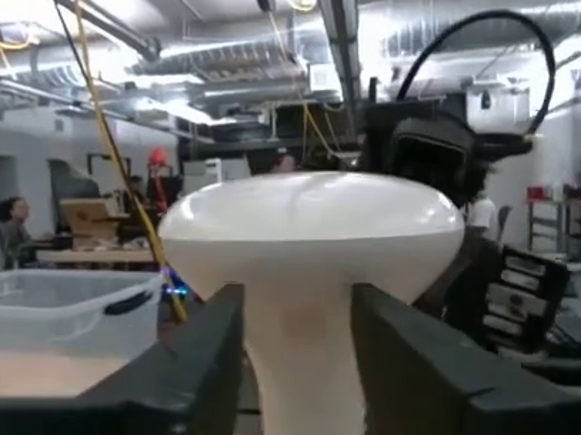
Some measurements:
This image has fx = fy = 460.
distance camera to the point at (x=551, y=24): 3735 mm.
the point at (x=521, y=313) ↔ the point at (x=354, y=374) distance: 198 mm.
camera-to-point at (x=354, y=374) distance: 131 mm.
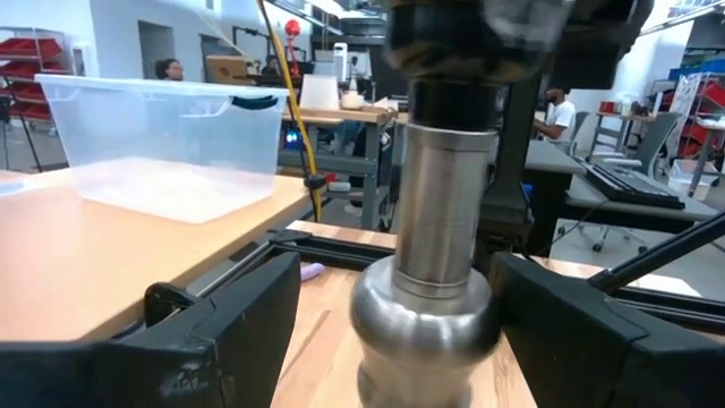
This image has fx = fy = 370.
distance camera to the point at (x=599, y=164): 1117 mm.
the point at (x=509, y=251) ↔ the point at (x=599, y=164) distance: 771 mm.
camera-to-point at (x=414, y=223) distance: 78 mm.
